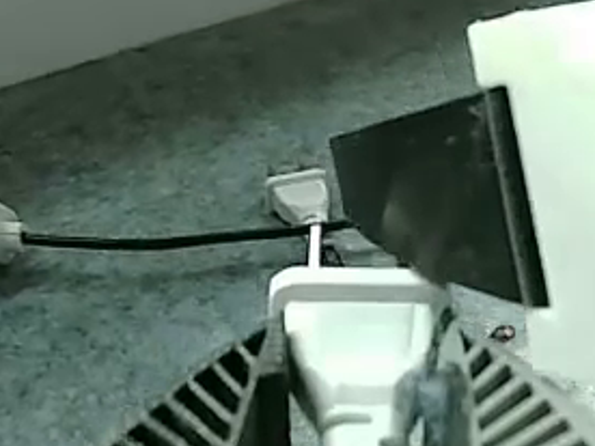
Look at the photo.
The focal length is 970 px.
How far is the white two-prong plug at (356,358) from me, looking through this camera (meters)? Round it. 0.12 meters
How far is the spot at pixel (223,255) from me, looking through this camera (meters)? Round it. 0.34 meters
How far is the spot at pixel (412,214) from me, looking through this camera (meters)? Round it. 0.12 meters
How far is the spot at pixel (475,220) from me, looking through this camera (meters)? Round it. 0.11 meters
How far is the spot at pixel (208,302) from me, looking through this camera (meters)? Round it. 0.32 meters
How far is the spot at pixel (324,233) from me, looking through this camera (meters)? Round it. 0.34 meters
